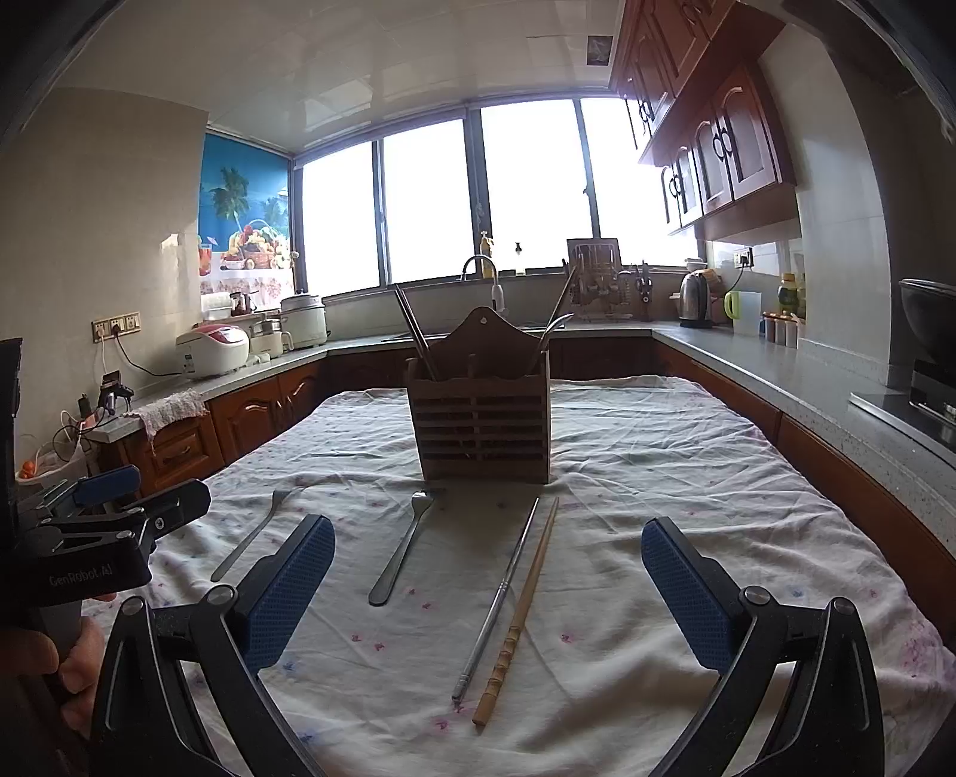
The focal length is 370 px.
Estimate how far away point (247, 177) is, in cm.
159.6
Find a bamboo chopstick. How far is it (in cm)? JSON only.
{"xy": [489, 697], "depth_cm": 15.1}
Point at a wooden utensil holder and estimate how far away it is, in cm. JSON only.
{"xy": [476, 427], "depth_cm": 37.9}
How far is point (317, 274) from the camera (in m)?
2.286
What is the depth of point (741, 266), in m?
1.333
